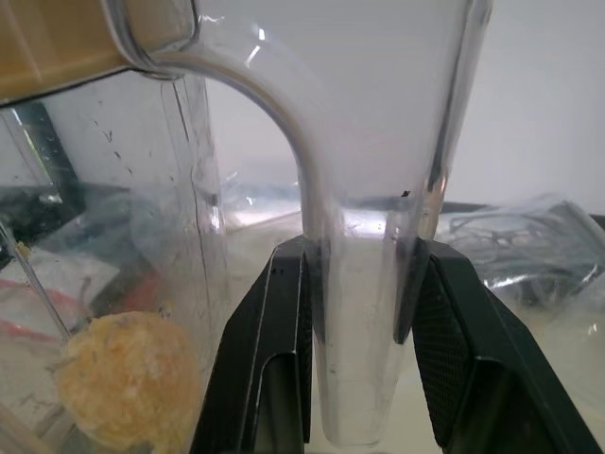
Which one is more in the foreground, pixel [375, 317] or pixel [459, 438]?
Pixel [459, 438]
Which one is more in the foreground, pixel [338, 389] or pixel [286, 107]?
Pixel [286, 107]
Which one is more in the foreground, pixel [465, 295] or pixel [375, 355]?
Pixel [465, 295]
